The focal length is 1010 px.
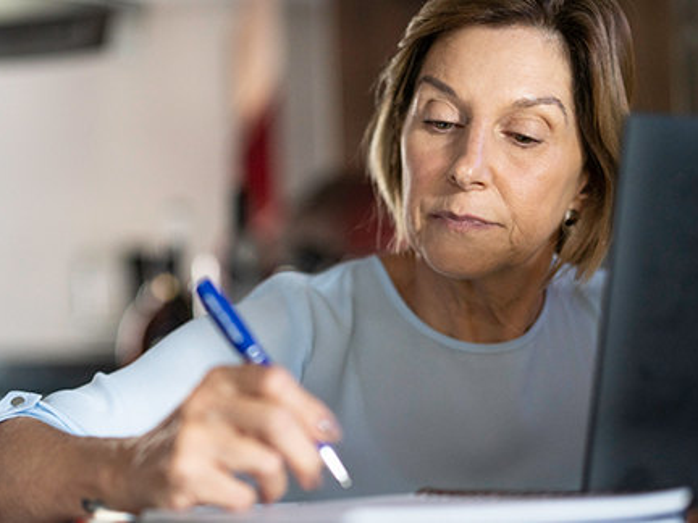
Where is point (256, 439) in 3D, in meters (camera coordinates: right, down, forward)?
(-0.04, 0.09, 0.48)

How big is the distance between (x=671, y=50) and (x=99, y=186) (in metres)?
3.59

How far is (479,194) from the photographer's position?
32.5 inches

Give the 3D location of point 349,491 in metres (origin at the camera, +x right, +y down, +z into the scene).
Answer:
(0.00, 0.20, 0.89)

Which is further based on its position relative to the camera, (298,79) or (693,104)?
(298,79)

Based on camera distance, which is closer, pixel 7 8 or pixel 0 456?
pixel 0 456

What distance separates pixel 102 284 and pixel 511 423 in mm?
4535

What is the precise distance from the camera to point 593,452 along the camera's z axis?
51 centimetres

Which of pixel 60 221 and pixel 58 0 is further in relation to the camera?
pixel 60 221

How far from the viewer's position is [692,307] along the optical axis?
0.52 meters

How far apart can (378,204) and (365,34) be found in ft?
7.00

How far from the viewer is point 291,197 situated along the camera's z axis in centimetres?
375

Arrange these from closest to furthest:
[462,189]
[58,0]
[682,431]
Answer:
[682,431], [462,189], [58,0]

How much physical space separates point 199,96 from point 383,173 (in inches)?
176

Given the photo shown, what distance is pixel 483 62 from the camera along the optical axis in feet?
2.77

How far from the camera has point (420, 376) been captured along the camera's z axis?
92 centimetres

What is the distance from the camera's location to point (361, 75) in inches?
124

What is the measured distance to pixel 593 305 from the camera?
1.01m

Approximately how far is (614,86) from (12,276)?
468 centimetres

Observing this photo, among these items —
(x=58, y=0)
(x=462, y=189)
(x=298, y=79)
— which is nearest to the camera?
(x=462, y=189)

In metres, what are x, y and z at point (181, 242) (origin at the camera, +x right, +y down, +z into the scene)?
(-0.88, -0.10, 5.25)

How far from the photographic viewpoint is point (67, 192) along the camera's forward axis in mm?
5195

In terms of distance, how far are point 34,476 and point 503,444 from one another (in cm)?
45
